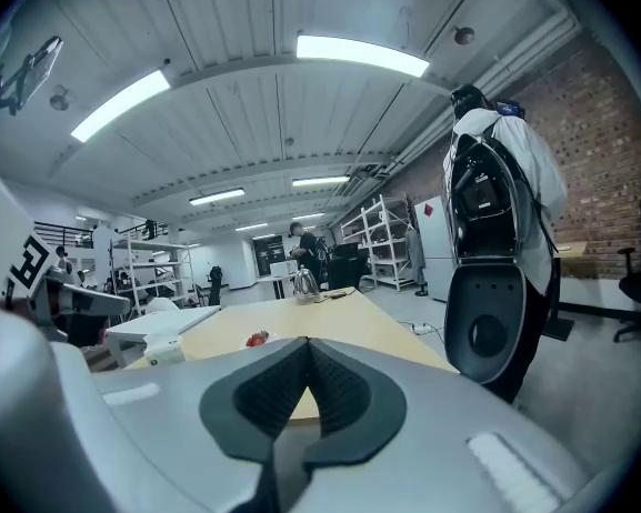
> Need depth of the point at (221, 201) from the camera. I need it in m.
3.86 meters
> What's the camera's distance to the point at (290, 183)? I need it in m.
3.85 meters
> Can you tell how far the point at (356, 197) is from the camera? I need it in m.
4.85 meters
